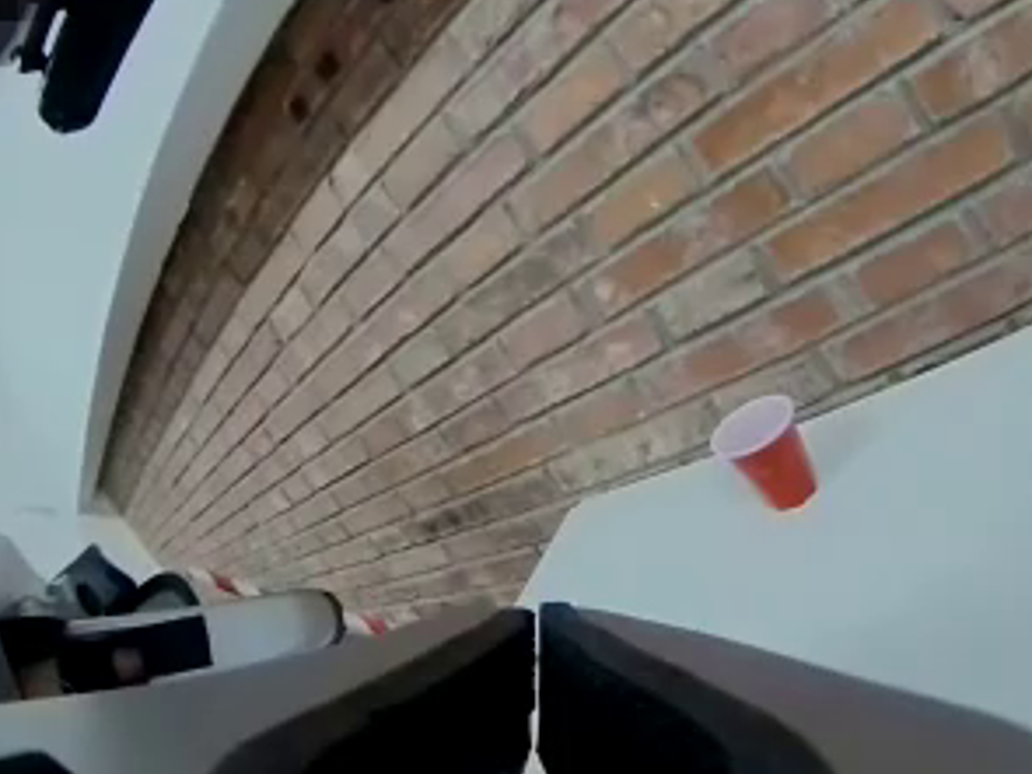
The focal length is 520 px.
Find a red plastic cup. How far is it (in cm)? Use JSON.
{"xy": [760, 443], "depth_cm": 42.3}
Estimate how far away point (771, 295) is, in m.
0.483
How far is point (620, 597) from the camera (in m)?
0.467
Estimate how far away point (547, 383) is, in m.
0.641
